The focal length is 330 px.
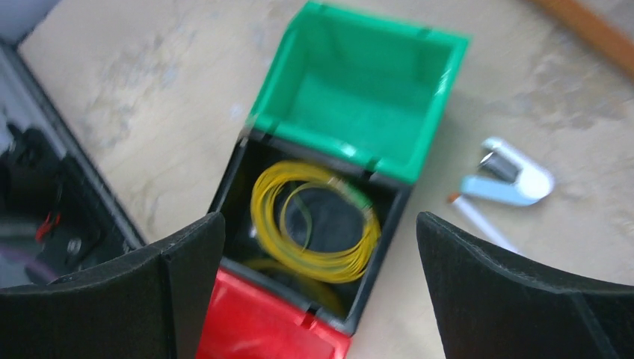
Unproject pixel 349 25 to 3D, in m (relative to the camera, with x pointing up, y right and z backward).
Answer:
(0.137, 0.023, -0.278)

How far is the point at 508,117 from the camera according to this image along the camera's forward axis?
30.5cm

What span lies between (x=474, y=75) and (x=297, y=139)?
192mm

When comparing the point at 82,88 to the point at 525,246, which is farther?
the point at 82,88

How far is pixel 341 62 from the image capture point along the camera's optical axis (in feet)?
1.117

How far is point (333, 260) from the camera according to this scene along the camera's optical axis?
1.032 feet

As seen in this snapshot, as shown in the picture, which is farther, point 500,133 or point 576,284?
point 500,133

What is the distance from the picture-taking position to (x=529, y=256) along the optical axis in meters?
0.284

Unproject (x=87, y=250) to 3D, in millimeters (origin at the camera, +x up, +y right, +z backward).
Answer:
(-77, -277, -378)

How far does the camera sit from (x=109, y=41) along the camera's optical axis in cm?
43.7

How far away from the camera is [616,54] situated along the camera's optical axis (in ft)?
0.891

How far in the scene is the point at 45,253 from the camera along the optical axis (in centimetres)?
39.4

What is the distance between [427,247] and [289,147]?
15.5 cm

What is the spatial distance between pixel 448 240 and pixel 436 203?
0.206 metres

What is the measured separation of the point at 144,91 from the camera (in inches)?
16.15

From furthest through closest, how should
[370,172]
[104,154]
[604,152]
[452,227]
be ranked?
[104,154] → [604,152] → [370,172] → [452,227]

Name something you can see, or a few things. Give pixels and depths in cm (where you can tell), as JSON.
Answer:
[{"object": "cables", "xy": [330, 268]}, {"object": "black bin", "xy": [233, 183], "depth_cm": 31.5}]

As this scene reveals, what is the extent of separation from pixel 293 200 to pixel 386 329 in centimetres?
15.3
